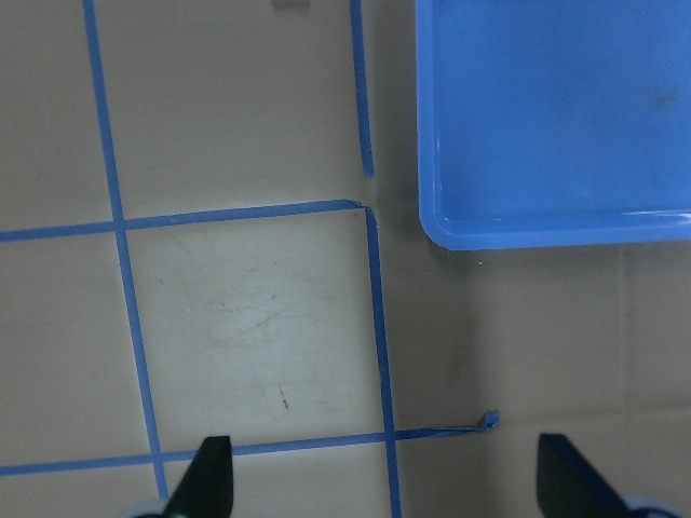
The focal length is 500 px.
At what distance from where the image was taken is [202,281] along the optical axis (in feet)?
1.61

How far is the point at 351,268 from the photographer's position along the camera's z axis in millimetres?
488

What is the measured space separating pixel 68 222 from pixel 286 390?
10.51 inches

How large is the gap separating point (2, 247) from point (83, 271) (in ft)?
0.27

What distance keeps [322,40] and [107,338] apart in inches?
13.95

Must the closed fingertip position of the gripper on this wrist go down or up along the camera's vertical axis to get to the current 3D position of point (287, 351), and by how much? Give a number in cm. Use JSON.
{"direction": "down", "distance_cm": 3.3}

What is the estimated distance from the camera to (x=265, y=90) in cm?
46.3

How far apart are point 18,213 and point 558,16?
536mm

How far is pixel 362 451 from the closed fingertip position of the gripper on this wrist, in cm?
38.2

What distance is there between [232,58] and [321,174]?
5.18 inches

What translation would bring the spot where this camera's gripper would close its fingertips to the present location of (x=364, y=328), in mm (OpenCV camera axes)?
(4, 10, 337)

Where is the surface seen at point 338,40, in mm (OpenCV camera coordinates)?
(-9, -201, 456)

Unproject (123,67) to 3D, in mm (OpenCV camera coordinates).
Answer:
(-206, -178, 459)

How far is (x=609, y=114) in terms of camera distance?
46.3cm

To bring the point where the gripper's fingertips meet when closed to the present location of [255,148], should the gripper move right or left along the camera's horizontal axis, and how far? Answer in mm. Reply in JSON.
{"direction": "left", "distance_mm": 100}

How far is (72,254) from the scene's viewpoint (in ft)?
1.59

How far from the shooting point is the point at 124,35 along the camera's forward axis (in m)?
0.46

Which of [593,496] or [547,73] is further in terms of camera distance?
[547,73]

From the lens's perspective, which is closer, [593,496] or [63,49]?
[593,496]

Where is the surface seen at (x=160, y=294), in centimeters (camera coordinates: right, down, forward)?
(-18.4, 3.2, 49.1)

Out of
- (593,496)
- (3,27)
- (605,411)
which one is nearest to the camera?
(593,496)

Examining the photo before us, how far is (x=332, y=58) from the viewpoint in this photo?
0.46 m

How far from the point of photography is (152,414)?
510 millimetres

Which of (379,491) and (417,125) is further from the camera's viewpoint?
(379,491)

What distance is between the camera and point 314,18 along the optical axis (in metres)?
0.45

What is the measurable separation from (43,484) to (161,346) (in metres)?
0.20

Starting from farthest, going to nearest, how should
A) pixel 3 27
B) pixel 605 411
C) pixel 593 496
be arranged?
pixel 605 411
pixel 3 27
pixel 593 496
